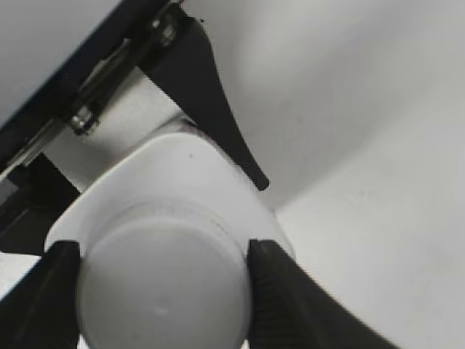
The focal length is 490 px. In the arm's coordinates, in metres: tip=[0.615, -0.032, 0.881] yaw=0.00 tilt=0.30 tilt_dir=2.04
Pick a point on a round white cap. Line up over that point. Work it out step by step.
Round white cap: pixel (162, 300)
Going straight down, the gripper lands at: (165, 279)
Offset right in the picture ≈ 0.002 m
Offset up in the picture ≈ 0.002 m
Picture right, in the arm's axes = (cos(yaw), sin(yaw)) = (cos(0.00), sin(0.00)) = (1.000, 0.000)
Picture up, in the arm's axes = (-sin(yaw), cos(yaw)) = (0.000, 1.000)
Move = offset right × picture right + offset up × picture up = 0.002 × (1.000, 0.000) + 0.002 × (0.000, 1.000) = (0.002, 0.002) m
New position = tip + move = (0.615, -0.032) + (0.002, 0.002) = (0.617, -0.030) m
Distance to move = √(0.002² + 0.002²) = 0.003 m
Already lined up (within 0.02 m)? 0.003 < 0.02, so yes
